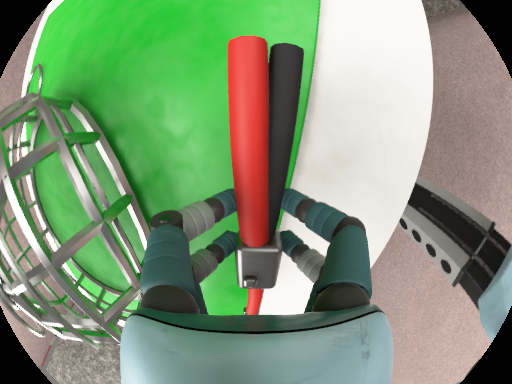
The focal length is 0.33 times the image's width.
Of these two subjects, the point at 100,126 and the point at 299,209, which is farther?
the point at 100,126

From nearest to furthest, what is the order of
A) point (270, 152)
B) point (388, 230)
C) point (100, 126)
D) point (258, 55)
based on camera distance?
point (258, 55), point (270, 152), point (100, 126), point (388, 230)

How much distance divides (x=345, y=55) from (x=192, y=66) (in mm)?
176

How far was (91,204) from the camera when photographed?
106 millimetres

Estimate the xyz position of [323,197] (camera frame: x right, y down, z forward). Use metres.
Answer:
(0.088, 0.007, 0.207)

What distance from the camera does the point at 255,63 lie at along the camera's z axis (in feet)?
0.212

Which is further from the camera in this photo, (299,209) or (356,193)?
(356,193)

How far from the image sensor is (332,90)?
15.4 centimetres

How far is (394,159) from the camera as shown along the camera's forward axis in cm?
18.5

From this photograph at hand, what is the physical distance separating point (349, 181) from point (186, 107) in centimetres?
21.5

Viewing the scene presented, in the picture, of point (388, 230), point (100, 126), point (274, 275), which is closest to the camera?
point (274, 275)

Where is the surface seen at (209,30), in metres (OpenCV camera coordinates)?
(-0.050, -0.173, 0.117)

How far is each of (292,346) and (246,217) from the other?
0.082 metres

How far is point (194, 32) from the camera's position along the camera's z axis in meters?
0.116

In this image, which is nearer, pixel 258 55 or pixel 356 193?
pixel 258 55

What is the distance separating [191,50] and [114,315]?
30.8 centimetres

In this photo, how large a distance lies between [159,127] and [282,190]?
6.09 inches

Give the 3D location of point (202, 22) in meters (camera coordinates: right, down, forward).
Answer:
(-0.059, -0.186, 0.111)

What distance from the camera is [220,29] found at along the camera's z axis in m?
0.117

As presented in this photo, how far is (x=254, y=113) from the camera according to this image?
76mm

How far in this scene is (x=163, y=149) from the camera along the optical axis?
6.68 inches

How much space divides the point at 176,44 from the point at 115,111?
0.113 m

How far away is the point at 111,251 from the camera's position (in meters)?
0.123
